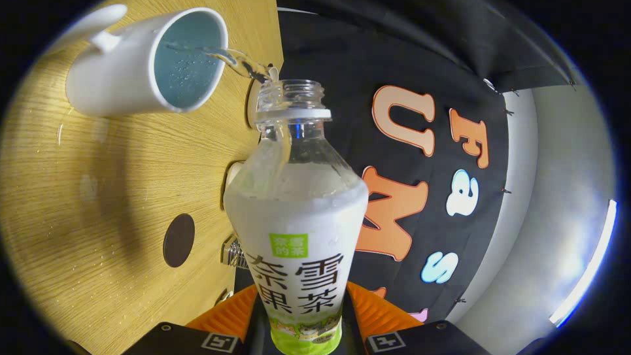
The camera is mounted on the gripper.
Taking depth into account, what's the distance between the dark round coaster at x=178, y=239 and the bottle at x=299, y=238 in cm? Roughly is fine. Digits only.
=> 39
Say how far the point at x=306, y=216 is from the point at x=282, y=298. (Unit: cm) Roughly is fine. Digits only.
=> 6
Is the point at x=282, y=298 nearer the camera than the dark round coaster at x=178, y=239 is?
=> yes
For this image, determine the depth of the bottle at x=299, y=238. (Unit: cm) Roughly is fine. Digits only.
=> 7
